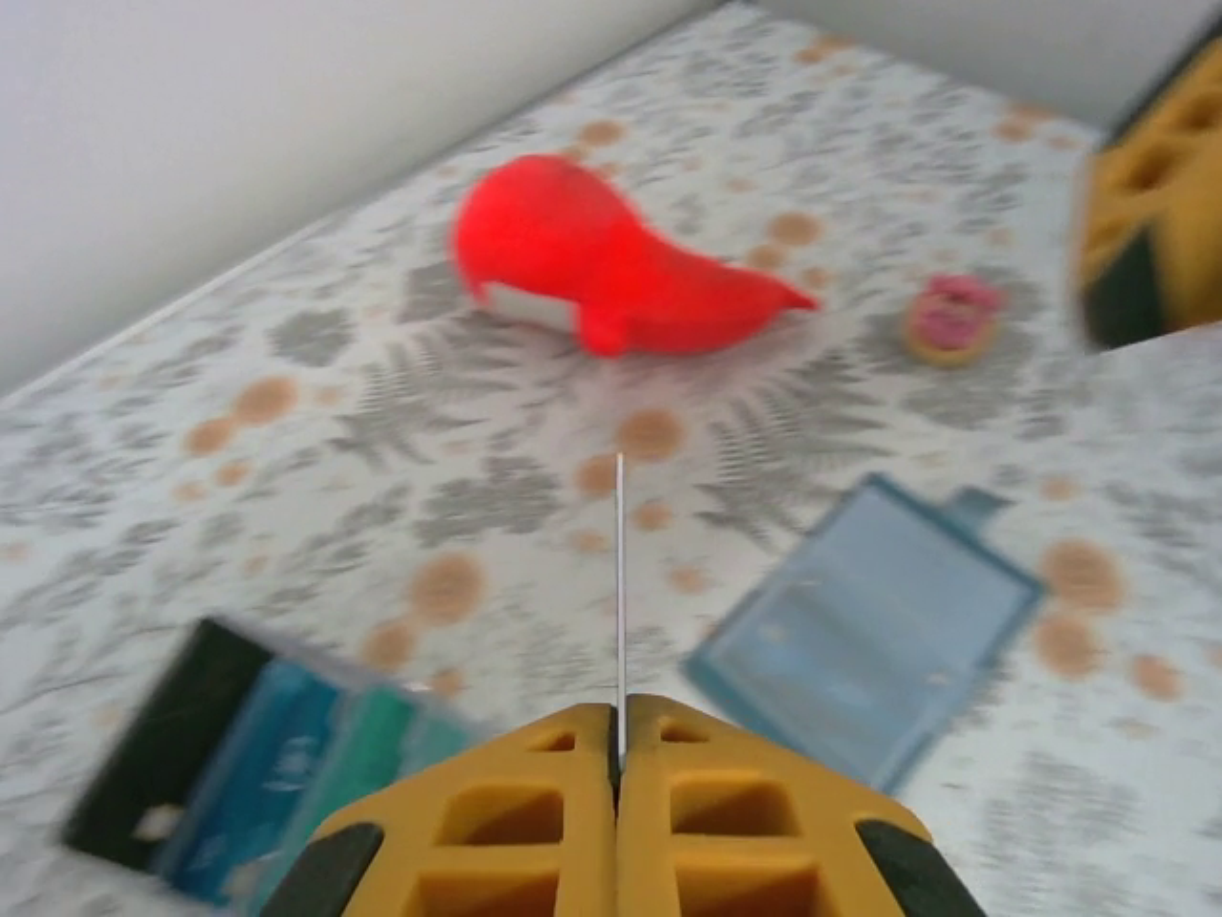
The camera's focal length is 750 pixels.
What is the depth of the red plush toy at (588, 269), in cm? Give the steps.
Actual size ≈ 17.8 cm
Edge pixels: (468, 200), (723, 347)
Size in pixels = √((723 − 468)² + (347 − 200)²) = 294 px
Distance = focal length × actual size ÷ size in pixels = 750 × 17.8 ÷ 294 = 45.4 cm
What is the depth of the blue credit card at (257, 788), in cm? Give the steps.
Actual size ≈ 3.5 cm
Edge pixels: (215, 765), (293, 808)
Size in pixels = √((293 − 215)² + (808 − 765)²) = 89 px
Distance = focal length × actual size ÷ size in pixels = 750 × 3.5 ÷ 89 = 29.5 cm
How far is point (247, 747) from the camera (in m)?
0.30
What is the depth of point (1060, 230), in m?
0.53
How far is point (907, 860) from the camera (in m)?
0.06
